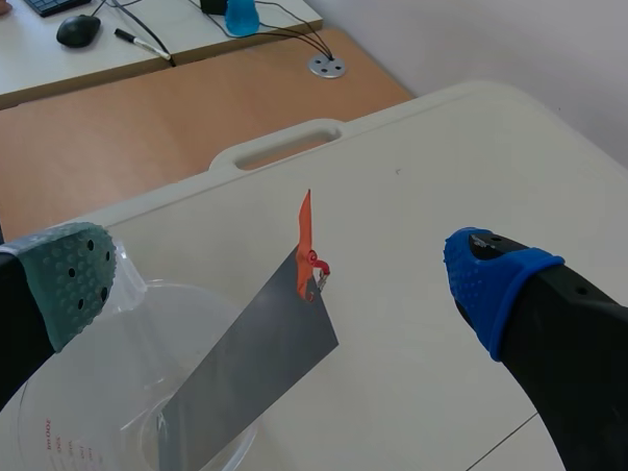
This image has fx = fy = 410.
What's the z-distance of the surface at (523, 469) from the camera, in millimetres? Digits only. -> 225
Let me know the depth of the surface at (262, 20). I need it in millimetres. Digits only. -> 839
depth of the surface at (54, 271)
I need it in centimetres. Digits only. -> 9.0
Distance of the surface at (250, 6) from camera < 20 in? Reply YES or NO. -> NO
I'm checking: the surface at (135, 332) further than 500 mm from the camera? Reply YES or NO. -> NO
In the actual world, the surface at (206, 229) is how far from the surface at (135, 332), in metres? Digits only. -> 0.085
